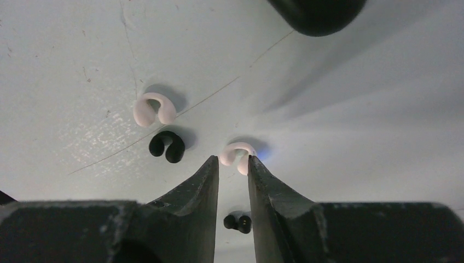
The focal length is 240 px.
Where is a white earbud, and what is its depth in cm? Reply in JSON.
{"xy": [144, 112], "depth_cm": 15.6}
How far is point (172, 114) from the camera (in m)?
0.159
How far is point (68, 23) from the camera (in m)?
0.137
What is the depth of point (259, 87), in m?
0.149
